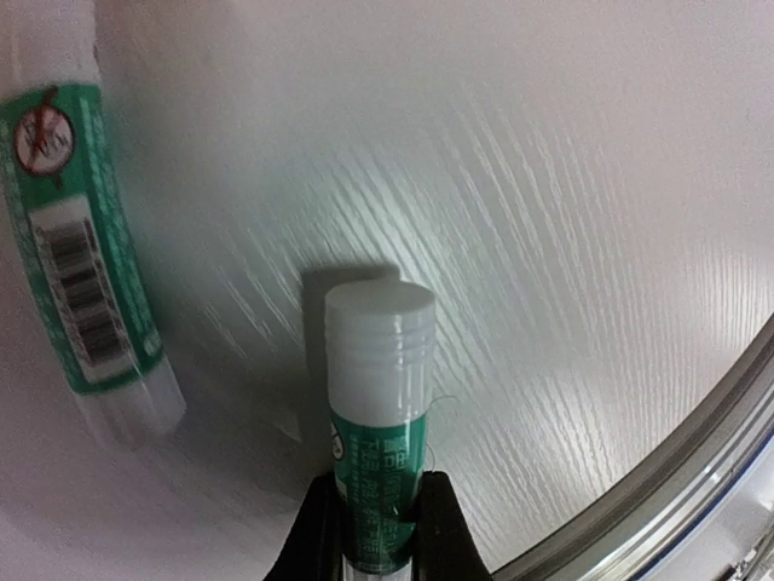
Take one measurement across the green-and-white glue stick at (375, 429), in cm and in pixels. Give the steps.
Actual size ≈ 1.6 cm
Opposite edges: (333, 431), (425, 427)
Size in pixels = sqrt((425 - 333)^2 + (431 - 427)^2) = 92 px
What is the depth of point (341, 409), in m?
0.068
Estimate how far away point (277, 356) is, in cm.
8.0
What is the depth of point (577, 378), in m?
0.105
